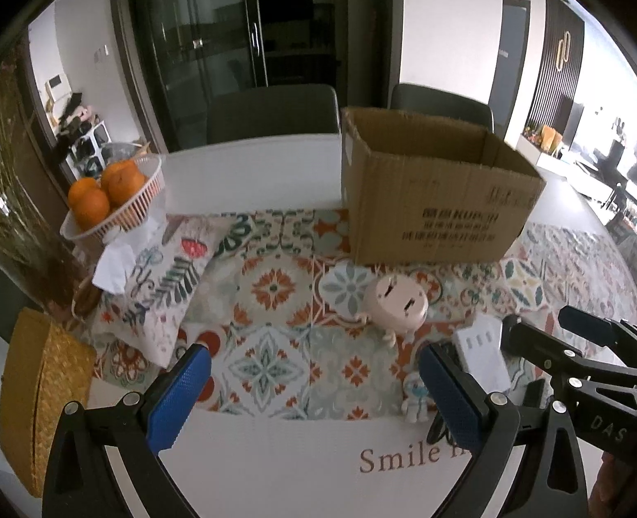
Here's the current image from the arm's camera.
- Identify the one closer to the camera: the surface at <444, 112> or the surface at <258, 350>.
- the surface at <258, 350>
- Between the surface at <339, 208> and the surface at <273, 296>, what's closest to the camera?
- the surface at <273, 296>
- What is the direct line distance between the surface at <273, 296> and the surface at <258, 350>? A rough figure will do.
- 67 millimeters
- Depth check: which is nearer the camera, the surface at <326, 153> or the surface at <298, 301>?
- the surface at <298, 301>
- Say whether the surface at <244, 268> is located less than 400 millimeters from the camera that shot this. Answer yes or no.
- yes
